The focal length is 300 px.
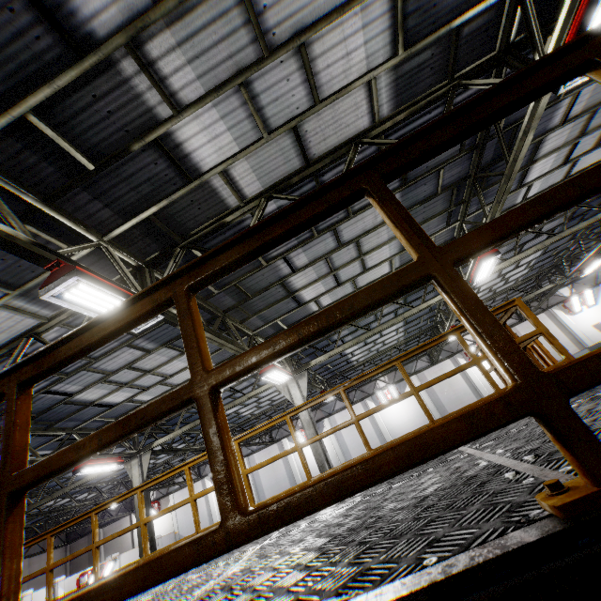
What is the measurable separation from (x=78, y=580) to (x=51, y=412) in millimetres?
16926

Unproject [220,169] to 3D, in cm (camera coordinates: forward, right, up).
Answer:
(496, -133, 216)

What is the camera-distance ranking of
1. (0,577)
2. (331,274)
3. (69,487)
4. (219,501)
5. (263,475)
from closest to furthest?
1. (219,501)
2. (0,577)
3. (331,274)
4. (69,487)
5. (263,475)

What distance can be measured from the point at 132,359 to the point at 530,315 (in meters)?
9.45

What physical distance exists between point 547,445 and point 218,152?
518 centimetres

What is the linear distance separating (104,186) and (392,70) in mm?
4837

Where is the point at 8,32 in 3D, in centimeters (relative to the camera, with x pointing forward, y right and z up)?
(301, -292, 269)

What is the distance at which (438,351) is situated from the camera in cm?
2089

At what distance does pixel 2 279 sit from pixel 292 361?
33.1 ft

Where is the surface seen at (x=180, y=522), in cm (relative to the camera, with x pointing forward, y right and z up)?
(2605, -1038, -1925)

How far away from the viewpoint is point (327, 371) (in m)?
18.0

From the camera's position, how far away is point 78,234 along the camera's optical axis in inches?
190

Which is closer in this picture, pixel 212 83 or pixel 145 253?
pixel 212 83

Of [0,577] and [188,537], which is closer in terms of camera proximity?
[0,577]

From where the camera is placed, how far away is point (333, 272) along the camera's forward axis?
897cm

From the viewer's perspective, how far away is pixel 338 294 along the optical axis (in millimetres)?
10383

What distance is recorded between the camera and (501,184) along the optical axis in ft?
22.3

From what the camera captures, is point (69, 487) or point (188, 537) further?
point (69, 487)

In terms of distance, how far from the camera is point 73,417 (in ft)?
33.9

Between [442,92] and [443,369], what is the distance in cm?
2292

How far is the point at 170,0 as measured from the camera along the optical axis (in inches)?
126

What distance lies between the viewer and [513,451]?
5.71 feet

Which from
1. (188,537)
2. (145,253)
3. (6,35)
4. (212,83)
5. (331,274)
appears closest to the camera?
(6,35)
